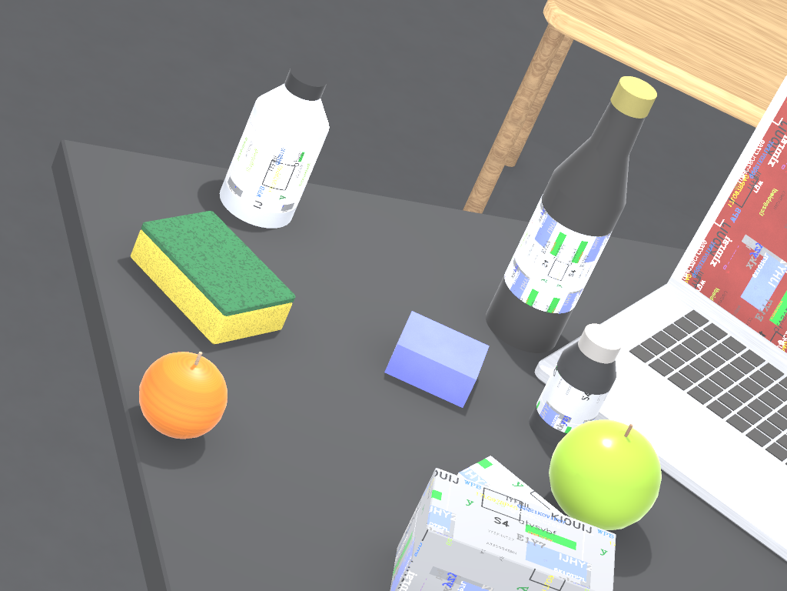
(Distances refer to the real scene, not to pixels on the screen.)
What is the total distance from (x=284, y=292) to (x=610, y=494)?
284mm

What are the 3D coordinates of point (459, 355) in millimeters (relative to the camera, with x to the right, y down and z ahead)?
(49, 44, 1993)

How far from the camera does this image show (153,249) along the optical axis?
196.6cm

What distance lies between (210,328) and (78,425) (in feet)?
4.85

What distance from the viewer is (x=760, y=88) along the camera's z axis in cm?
379.6

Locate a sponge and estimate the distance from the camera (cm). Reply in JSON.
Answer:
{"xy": [212, 276], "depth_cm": 194.7}

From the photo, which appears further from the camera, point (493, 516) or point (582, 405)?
point (582, 405)

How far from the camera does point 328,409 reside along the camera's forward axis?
1927 mm

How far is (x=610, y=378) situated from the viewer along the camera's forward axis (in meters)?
1.97

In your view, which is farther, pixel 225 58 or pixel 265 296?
pixel 225 58

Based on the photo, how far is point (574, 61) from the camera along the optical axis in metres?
4.71

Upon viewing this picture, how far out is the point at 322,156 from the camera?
4136 mm

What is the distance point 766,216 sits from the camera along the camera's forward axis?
2172 millimetres

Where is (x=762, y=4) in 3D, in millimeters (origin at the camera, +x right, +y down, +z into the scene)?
(554, -437, 4033)

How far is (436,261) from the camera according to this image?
2.14m

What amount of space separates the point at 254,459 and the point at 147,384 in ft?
0.31

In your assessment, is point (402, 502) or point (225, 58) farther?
point (225, 58)

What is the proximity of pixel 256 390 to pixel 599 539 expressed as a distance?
0.28 metres

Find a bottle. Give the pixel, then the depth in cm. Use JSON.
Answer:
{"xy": [569, 227], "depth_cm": 202.1}
